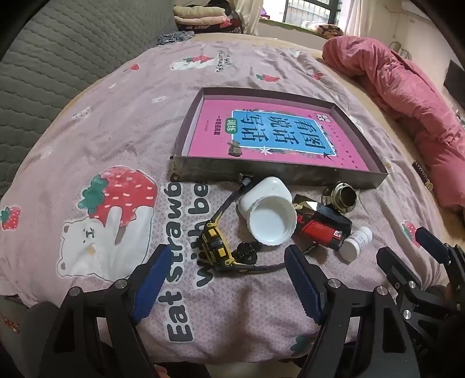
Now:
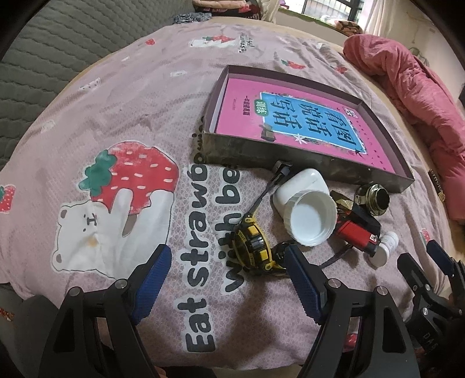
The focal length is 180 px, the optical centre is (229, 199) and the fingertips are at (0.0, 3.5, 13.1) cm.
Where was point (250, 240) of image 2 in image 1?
[209, 241]
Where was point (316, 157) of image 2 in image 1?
[279, 166]
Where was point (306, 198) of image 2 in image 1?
[265, 203]
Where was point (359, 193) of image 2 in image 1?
[326, 193]
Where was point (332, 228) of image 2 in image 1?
[293, 228]
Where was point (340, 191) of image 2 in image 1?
[306, 194]
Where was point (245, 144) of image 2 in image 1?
[212, 162]
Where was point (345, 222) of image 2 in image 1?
[308, 222]
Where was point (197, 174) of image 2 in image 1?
[173, 191]
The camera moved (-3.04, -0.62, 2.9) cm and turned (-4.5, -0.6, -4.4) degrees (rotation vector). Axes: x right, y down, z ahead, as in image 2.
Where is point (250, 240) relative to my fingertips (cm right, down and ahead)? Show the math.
In image 1: (209, 241)
Lens distortion: small
With the camera's turn undone = (209, 241) rotated by (4.5, 0.6, 4.4) degrees = (209, 225)
Shift in x = 209 - 250 = -41 px
Pixels from centre = 209 - 229 = -20 px
Depth = (focal length * move right - pixels from centre * move ahead) / shift = (180 * (-3.04) - (-20) * 2.9) / (-41) = (-547.2 - (-58)) / (-41) = -489.2 / (-41) = 11.9 cm
Right of the camera = (x - centre x) * depth / focal length = (250 - 229) * 11.9 / 180 = 1.4 cm
Down from the camera = (y - centre y) * depth / focal length = (240 - 199) * 11.9 / 180 = 2.7 cm
Offset = (right, down, depth) - fingertips = (1.4, 2.7, 11.9) - (0.0, 3.5, 13.1) = (1.4, -0.8, -1.2) cm
Between the fingers? yes
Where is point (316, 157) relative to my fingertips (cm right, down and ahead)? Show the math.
In image 1: (279, 166)
Lens distortion: too large to triangulate
Depth by eye ≈ 15.8 cm
Right of the camera ≈ 8.6 cm
Down from the camera ≈ -4.2 cm
Offset = (right, down, depth) - fingertips = (8.6, -4.2, 15.8) - (0.0, 3.5, 13.1) = (8.6, -7.7, 2.7) cm
Between the fingers? no
